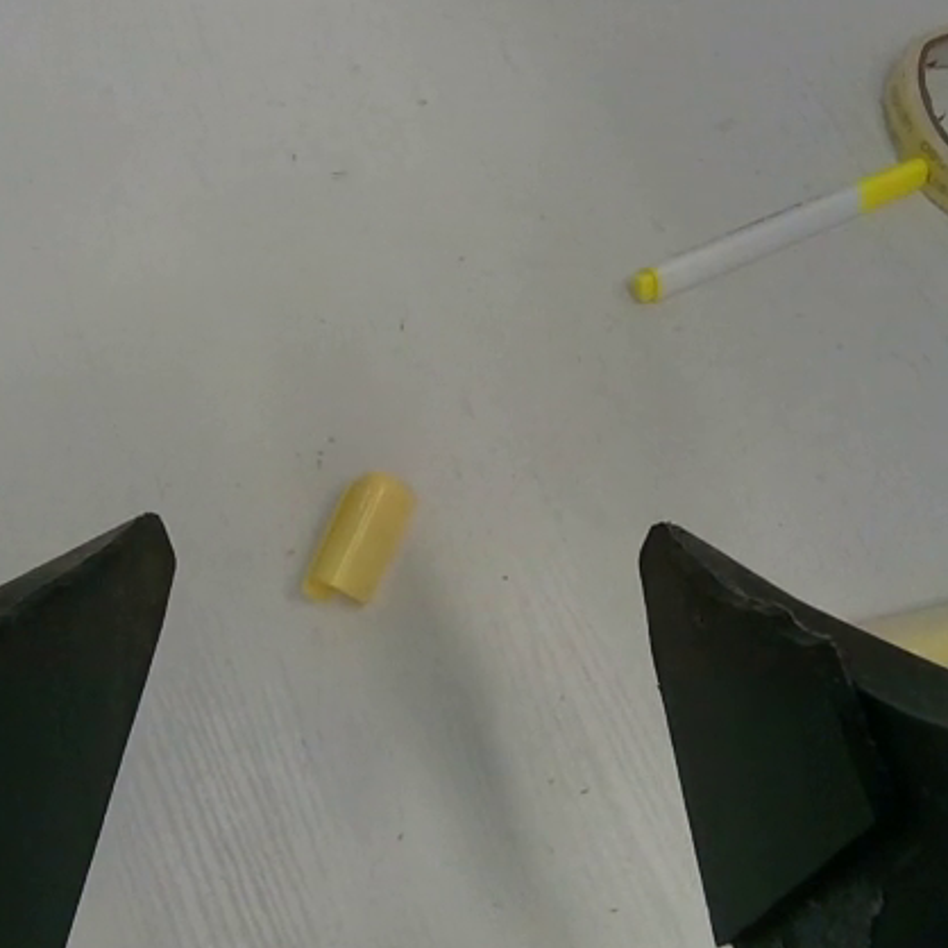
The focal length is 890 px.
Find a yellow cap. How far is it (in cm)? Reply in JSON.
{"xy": [357, 549], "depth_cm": 27.9}
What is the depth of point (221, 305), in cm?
32.2
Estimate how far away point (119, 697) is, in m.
0.128
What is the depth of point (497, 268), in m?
0.327
